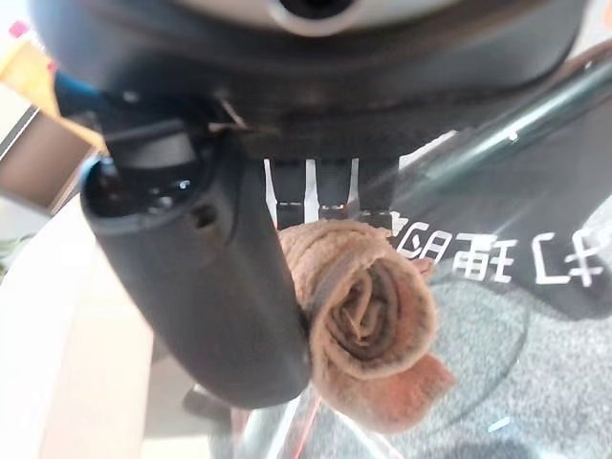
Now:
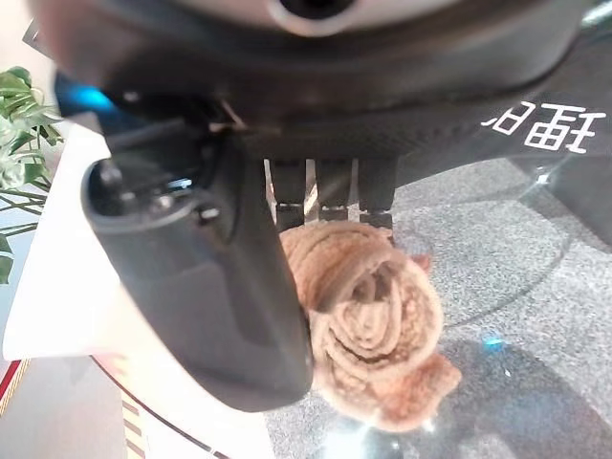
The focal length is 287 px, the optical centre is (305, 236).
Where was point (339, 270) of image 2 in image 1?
moved
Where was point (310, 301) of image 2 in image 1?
moved
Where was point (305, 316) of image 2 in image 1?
moved
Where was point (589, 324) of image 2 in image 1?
[577, 400]
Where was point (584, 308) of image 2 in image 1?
[566, 382]
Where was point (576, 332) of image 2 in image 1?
[567, 411]
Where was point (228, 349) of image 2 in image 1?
moved
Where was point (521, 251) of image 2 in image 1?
[487, 331]
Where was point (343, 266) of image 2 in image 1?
moved
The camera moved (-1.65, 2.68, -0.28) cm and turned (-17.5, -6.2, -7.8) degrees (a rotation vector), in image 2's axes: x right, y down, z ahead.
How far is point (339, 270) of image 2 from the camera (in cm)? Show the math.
Same point in image 1: it moved, so can't triangulate
Depth ≈ 8.9 cm
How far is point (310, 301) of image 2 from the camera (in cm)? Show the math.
Same point in image 1: it moved, so can't triangulate
Depth ≈ 8.8 cm
